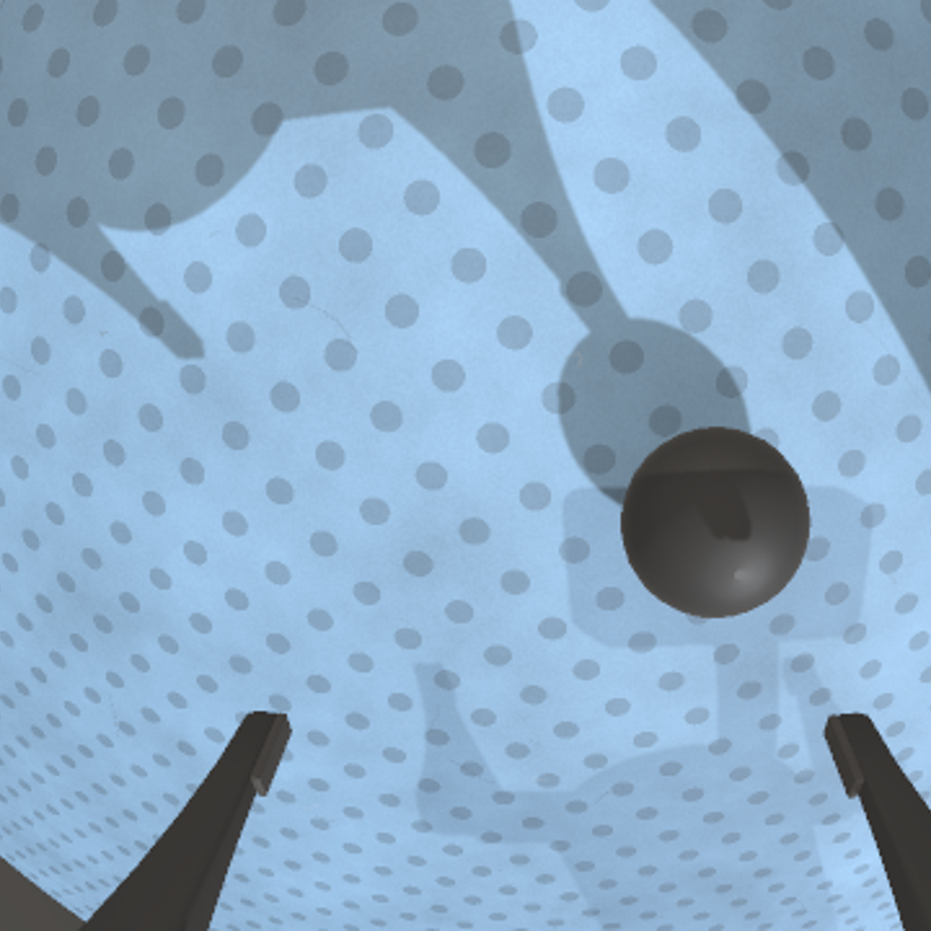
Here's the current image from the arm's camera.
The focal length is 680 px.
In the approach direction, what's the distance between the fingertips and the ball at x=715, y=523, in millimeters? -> About 31 mm.
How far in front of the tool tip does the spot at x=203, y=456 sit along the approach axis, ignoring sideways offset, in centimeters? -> About 6.6 cm.
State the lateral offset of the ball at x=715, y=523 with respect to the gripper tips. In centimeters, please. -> 2.8 cm right.
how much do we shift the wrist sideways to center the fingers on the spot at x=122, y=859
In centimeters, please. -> 20.3 cm left.
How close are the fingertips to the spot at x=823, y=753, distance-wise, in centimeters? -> About 14.3 cm.
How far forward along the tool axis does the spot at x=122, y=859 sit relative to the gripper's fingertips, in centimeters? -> About 6.1 cm.
